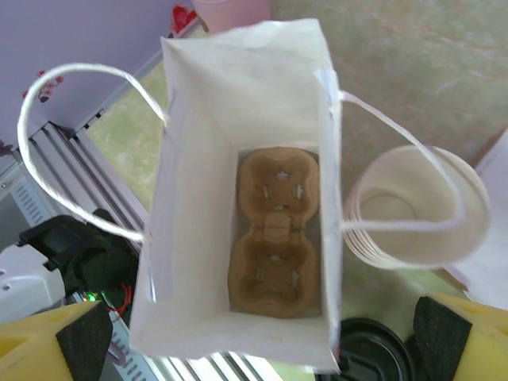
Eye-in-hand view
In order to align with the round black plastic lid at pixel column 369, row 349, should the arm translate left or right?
Right, judging by the image.
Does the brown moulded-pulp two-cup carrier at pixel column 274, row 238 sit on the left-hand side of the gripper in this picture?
No
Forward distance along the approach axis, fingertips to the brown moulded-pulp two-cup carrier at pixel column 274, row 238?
26.2 cm more.
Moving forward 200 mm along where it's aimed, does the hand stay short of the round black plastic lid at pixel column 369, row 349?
No
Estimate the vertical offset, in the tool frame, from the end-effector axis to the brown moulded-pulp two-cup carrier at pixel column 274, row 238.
Move 14.7 cm down.
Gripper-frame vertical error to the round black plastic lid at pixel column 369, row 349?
You'd move 17.2 cm down.
